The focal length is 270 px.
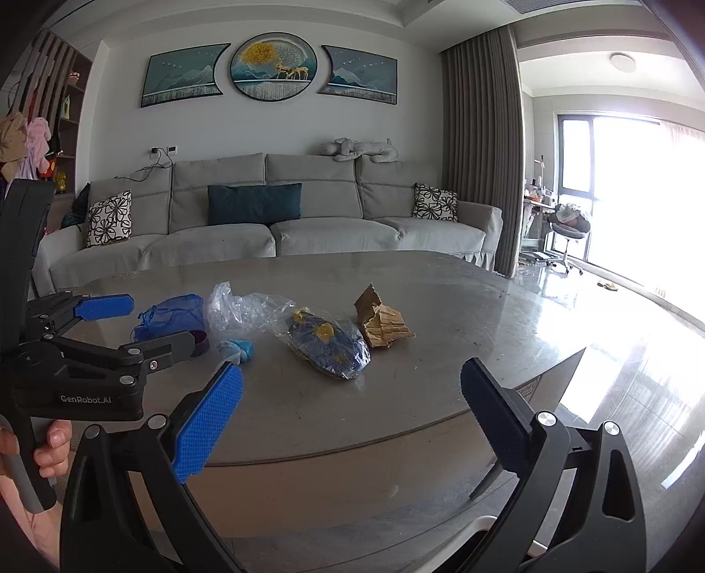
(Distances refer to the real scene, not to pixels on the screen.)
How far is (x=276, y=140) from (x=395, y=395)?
217.2 centimetres

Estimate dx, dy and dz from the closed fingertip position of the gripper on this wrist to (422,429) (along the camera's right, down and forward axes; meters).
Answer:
(0.067, 0.099, 0.103)

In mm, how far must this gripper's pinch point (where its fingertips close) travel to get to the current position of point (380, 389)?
174

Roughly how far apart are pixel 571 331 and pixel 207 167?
2.134 metres

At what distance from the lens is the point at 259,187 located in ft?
5.280

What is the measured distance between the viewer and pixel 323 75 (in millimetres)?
1787

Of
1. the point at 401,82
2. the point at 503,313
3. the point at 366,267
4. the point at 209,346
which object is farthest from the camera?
the point at 401,82

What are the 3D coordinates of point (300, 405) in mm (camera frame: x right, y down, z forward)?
(-54, 119, 255)

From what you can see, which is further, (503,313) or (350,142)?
(350,142)

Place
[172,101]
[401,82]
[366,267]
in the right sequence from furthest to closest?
1. [401,82]
2. [172,101]
3. [366,267]

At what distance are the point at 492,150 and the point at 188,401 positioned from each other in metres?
2.512

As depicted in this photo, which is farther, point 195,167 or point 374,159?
point 374,159

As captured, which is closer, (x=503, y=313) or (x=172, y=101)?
(x=503, y=313)

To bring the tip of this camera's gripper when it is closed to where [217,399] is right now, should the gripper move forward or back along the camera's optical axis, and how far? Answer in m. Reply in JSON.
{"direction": "back", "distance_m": 0.046}

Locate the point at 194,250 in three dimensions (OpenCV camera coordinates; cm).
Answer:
(-78.8, -19.5, 116.7)

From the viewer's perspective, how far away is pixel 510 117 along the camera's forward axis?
5.211ft

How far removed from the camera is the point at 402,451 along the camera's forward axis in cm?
23.8

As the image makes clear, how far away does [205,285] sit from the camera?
1.810 feet

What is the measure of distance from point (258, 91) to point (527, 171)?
329.7cm

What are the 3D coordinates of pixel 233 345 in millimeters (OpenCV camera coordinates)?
(-143, 67, 297)

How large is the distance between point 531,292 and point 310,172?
1.754m

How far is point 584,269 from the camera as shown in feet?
8.230

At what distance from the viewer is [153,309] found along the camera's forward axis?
33.3 cm

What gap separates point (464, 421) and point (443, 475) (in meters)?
0.141

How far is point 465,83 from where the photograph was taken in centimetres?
189.0

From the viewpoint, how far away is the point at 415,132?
2.257 metres

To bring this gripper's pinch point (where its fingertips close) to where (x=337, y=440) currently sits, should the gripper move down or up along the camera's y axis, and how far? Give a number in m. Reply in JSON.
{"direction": "down", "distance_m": 0.099}
